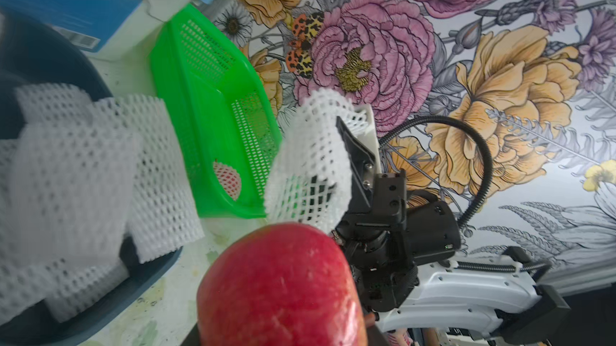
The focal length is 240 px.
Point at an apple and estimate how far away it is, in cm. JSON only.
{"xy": [283, 330], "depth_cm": 6.3}
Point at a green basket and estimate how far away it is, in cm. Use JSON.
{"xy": [211, 90], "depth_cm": 55.0}
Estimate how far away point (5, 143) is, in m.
0.184
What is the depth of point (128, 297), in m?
0.187
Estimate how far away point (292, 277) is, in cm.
6.9
